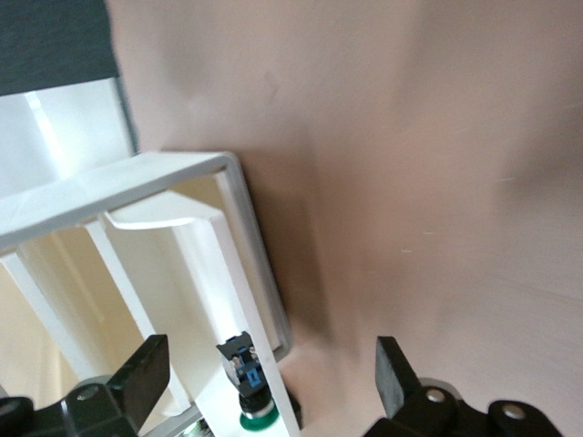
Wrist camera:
Say the depth of the drawer at pixel <232, 273>. Measure in cm. Return JSON.
Answer: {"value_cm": 25.3}
Are the camera and point <446, 193> separated by more than 30 centimetres? Return JSON.
Answer: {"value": false}
Camera distance of the button at pixel <248, 378>? Measure in cm. Return JSON.
Answer: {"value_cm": 29.5}
Tell me the distance between the camera and point <319, 260>. Measure in cm. Return JSON.
Answer: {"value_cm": 33.8}
Please tell me the depth of point <305, 167> as seen from the camera. Measure in cm. Return JSON.
Answer: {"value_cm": 29.8}
